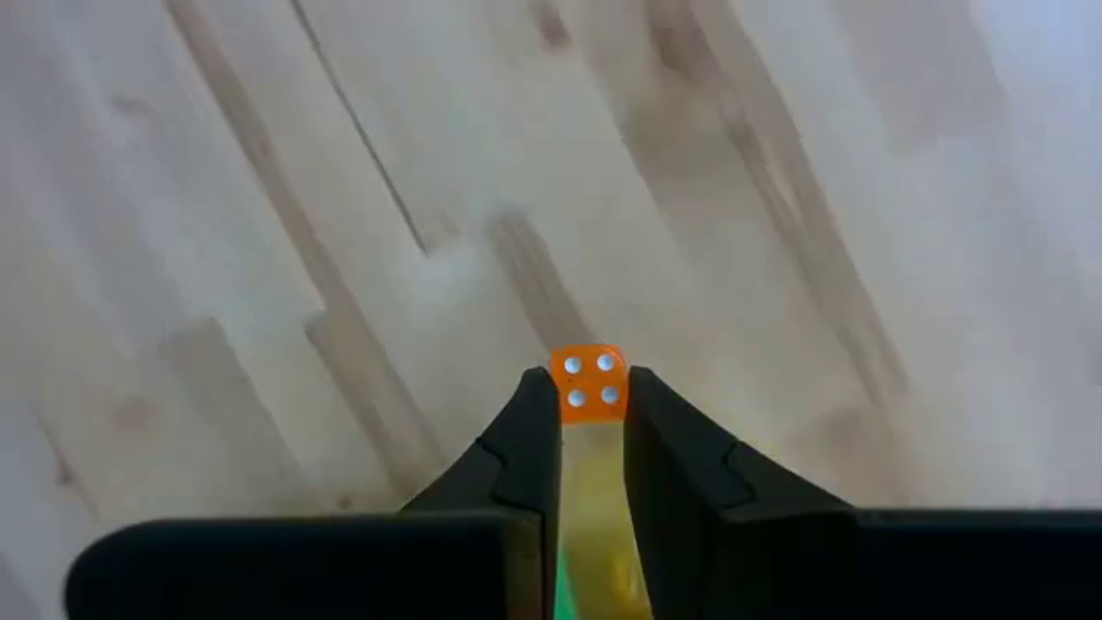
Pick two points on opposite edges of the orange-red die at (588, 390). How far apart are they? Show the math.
Actual size ~ 1.4 cm
Edges: (588, 345), (588, 421)
Apparent size = 421 - 345 = 76 px
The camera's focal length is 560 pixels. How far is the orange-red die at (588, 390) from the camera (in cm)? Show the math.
Distance from the camera = focal length * actual size / apparent size = 560 * 1.4 / 76 = 10.3 cm
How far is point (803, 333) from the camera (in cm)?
21.6
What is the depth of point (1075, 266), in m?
0.209
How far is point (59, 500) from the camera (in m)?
0.234
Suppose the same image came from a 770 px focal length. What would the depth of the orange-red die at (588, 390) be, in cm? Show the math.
Distance from the camera = focal length * actual size / apparent size = 770 * 1.4 / 76 = 14.2 cm
